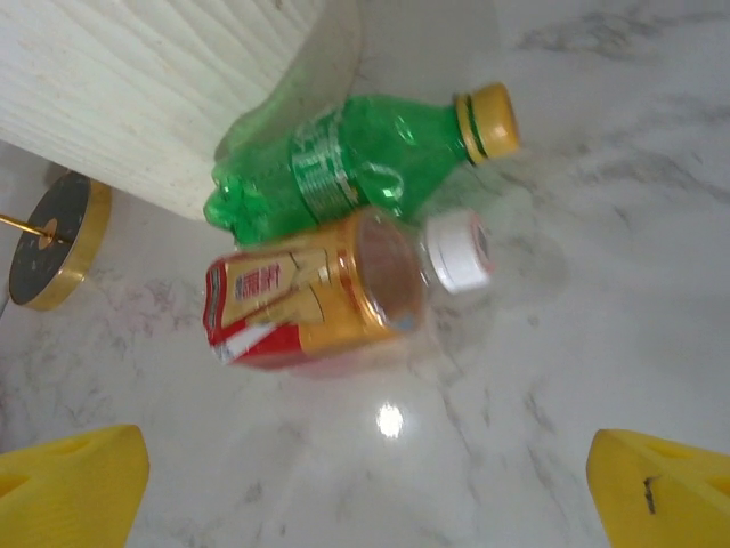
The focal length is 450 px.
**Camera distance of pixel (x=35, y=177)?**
59.4 cm.

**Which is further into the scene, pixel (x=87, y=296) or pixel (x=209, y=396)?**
Pixel (x=87, y=296).

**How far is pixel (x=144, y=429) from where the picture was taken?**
30.0 cm.

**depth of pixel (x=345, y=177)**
19.6 cm.

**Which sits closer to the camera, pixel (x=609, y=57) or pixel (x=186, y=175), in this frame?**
Pixel (x=609, y=57).

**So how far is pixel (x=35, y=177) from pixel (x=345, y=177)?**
59.4 cm.

